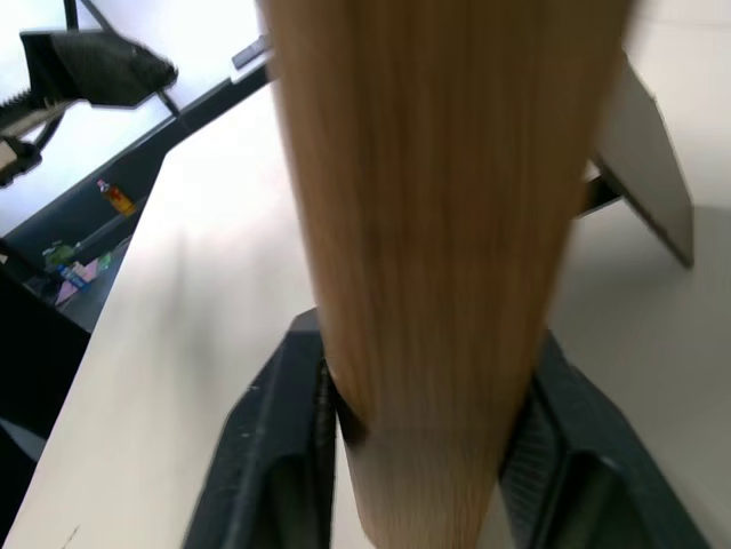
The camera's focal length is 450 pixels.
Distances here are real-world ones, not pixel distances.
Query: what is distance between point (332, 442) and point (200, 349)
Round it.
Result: 17 cm
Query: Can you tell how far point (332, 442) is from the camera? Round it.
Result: 7 cm
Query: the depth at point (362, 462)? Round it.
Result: 8 cm
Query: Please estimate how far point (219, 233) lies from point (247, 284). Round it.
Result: 9 cm
